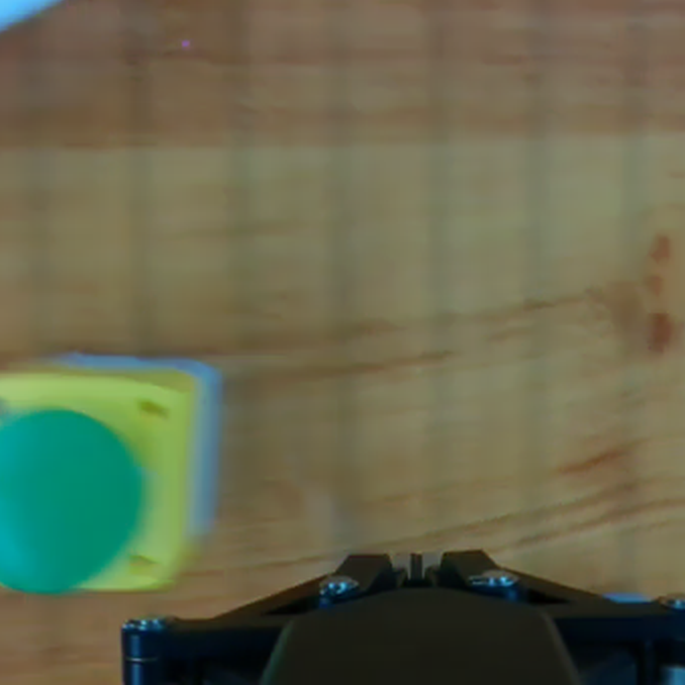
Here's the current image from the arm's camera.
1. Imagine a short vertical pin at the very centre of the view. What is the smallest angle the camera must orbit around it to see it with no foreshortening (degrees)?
83°
